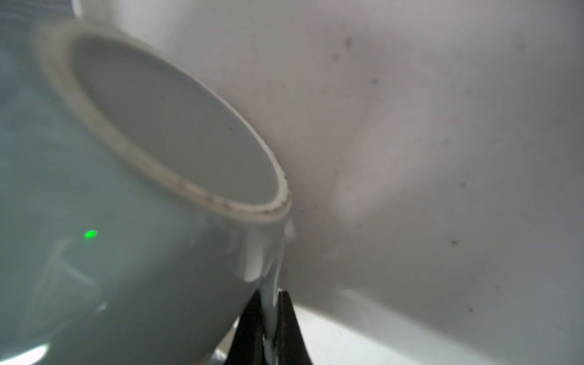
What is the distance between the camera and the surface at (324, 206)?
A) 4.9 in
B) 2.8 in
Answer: B)
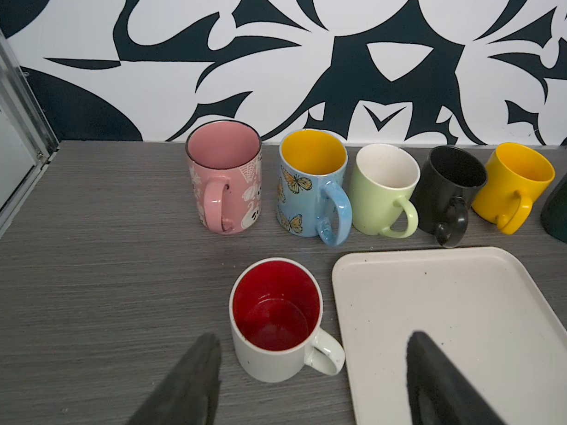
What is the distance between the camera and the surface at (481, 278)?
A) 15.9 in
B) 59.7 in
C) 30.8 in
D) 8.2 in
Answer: A)
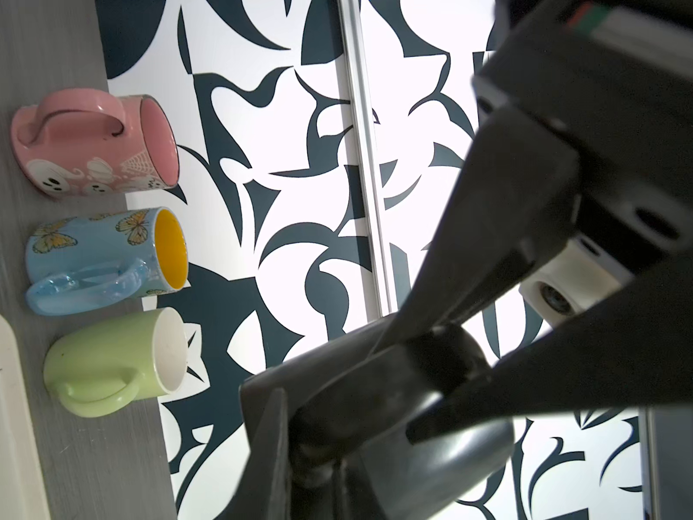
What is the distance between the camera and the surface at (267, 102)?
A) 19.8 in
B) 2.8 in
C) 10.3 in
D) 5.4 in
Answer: A)
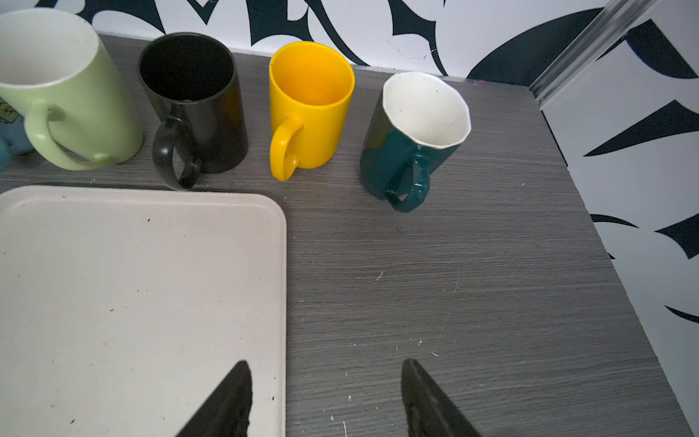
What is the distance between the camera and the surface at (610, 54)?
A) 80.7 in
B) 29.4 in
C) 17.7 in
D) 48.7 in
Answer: C)
